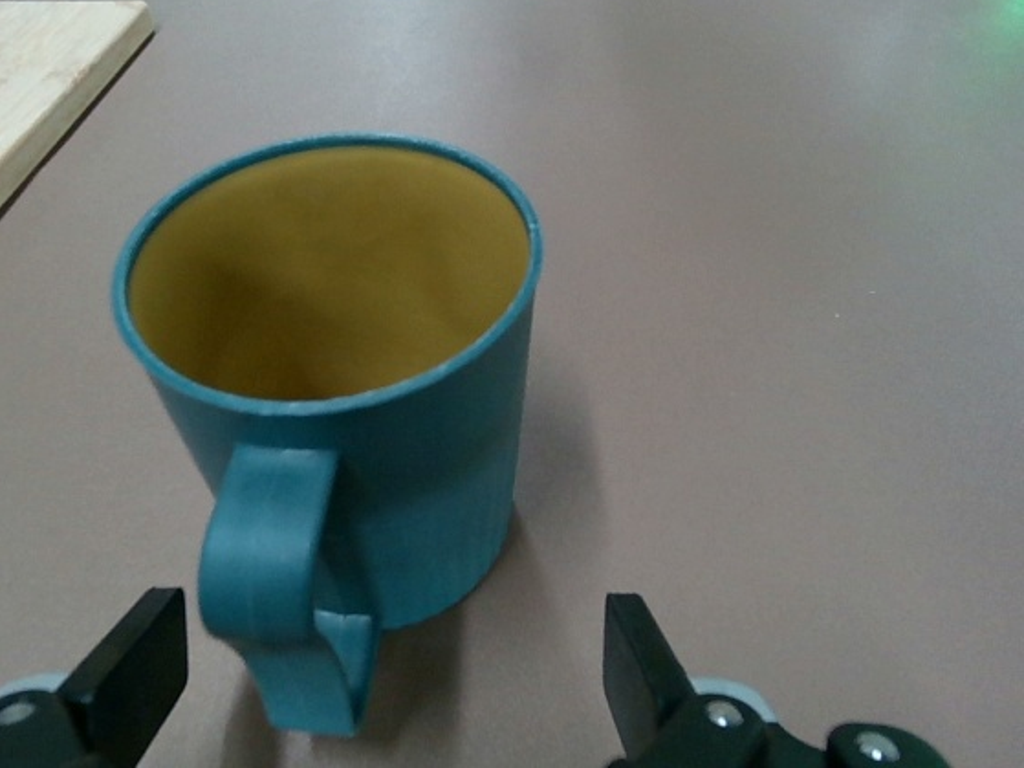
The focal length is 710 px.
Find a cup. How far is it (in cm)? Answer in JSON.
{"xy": [321, 301], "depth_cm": 18.5}
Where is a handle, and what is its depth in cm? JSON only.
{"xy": [310, 657], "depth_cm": 11.8}
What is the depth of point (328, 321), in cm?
19.0
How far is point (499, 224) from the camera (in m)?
0.152
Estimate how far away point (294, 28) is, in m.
0.443
